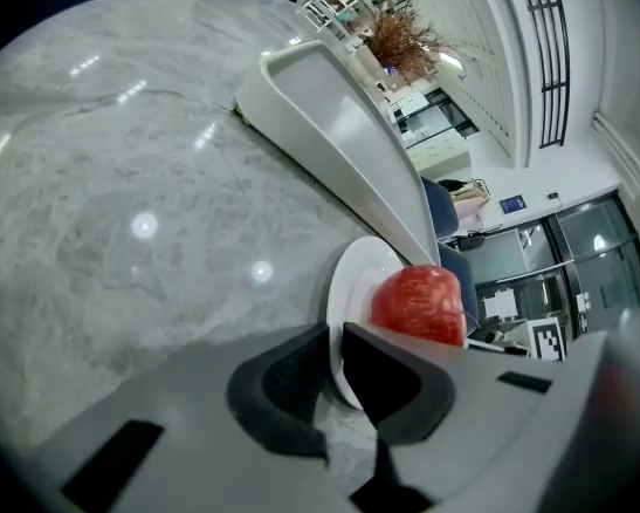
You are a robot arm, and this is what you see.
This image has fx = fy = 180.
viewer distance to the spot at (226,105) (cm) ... 8.9
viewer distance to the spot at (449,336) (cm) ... 9.6
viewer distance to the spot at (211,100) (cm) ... 8.1
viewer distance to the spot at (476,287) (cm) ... 246.3
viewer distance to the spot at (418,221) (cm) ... 32.8
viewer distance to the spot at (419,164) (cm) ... 318.0
